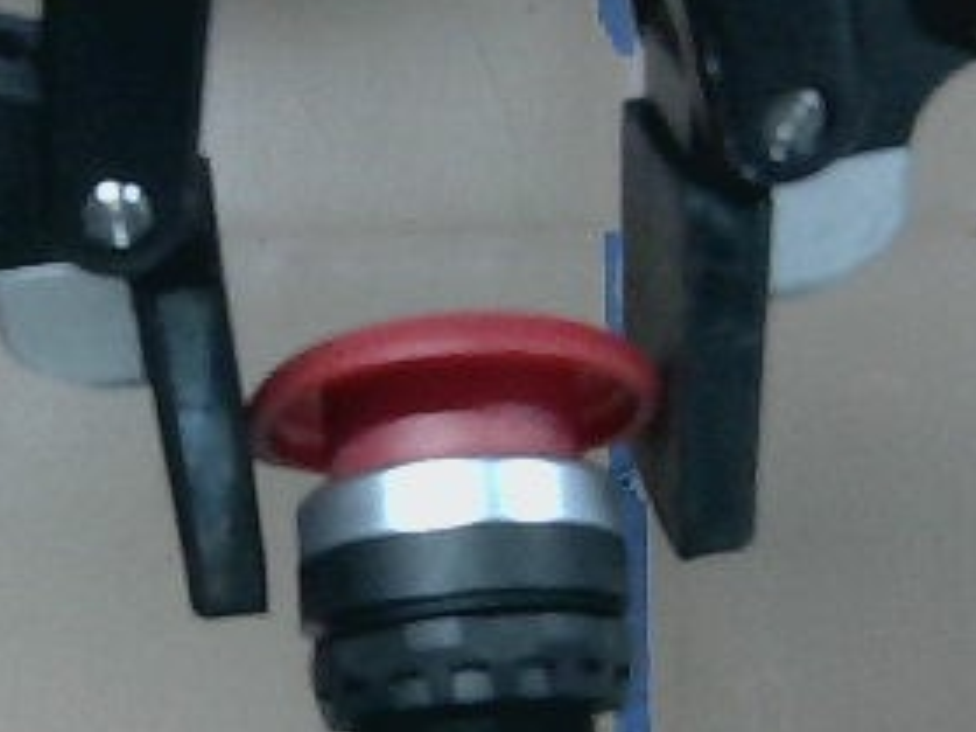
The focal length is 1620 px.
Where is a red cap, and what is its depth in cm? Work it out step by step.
Pixel: (474, 383)
Edges: (446, 317), (457, 453)
Size in the image = √((457 − 446)² + (453 − 317)²) = 136 px
True size ≈ 1.3 cm
Depth = focal length × true size / size in the image = 1620 × 1.3 / 136 = 15.5 cm
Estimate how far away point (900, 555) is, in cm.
44.2
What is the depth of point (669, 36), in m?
0.127
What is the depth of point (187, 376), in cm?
14.3
